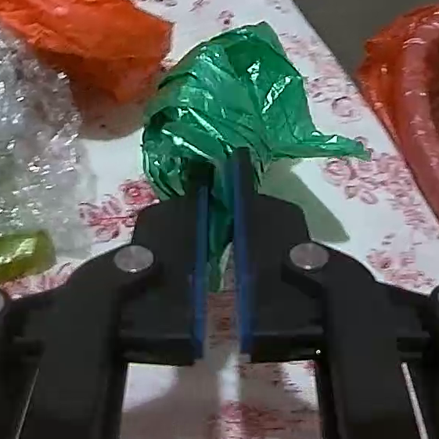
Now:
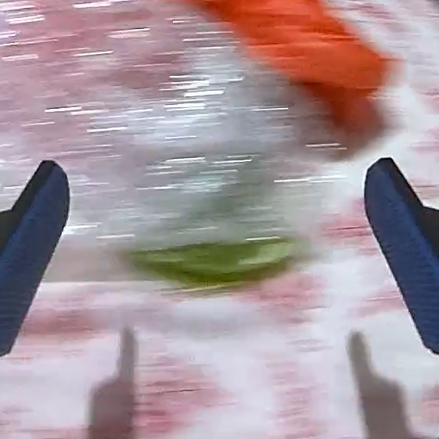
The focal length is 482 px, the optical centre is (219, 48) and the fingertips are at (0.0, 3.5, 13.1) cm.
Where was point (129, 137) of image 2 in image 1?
out of view
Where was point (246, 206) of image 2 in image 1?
out of view
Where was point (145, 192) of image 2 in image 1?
out of view
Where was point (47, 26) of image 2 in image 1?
out of view
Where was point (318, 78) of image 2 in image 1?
[67, 48]
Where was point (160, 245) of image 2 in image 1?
out of view
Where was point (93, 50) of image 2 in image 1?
out of view
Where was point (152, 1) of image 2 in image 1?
out of view
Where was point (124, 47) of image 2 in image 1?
out of view
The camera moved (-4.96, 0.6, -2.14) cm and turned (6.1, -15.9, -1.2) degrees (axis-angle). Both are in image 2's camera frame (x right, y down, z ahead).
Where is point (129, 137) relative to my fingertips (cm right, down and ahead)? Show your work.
Match in image 1: out of view, so can't triangulate
Depth by eye ~ 17.7 cm
Right of the camera ~ -3.4 cm
Down from the camera ~ 3.4 cm
From the fingertips = (right, down, depth) - fingertips = (-3.4, 3.4, 17.7) - (0.0, 3.5, 13.1) = (-3.4, -0.1, 4.6) cm
Would closing now pinch that exact spot? no
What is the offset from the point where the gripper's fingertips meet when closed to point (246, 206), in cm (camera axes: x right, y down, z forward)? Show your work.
Match in image 1: out of view, so can't triangulate
Depth by eye ~ 17.8 cm
Right of the camera ~ 1.1 cm
Down from the camera ~ 6.1 cm
From the fingertips = (right, down, depth) - fingertips = (1.1, 6.1, 17.8) - (0.0, 3.5, 13.1) = (1.1, 2.6, 4.7) cm
Would closing now pinch that exact spot? no
